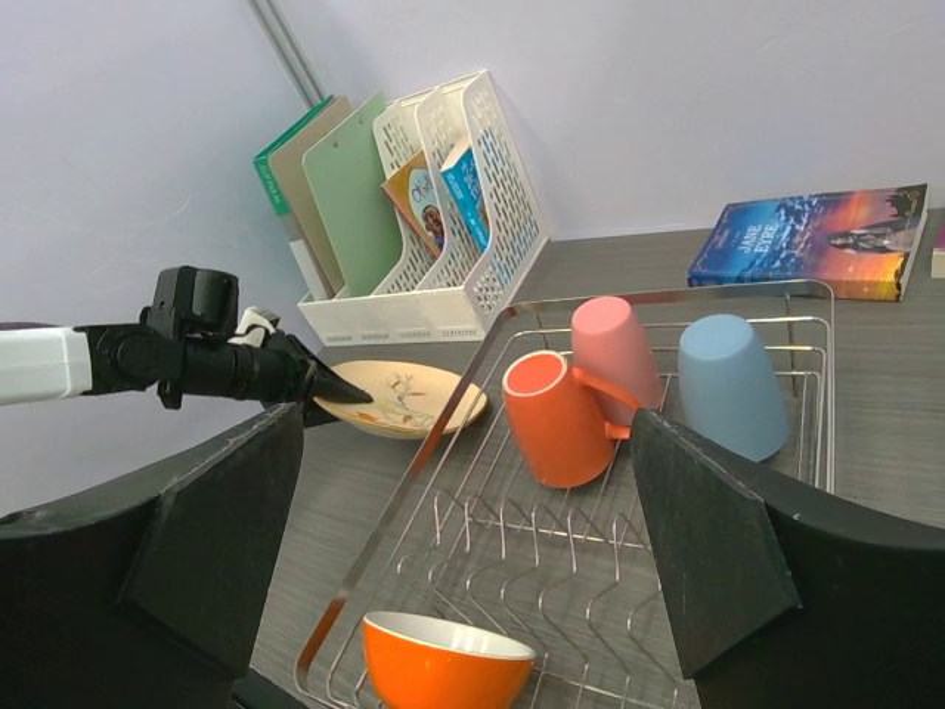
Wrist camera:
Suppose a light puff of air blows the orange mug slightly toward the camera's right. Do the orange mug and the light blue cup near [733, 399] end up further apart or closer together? closer together
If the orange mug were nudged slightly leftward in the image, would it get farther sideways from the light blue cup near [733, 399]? yes
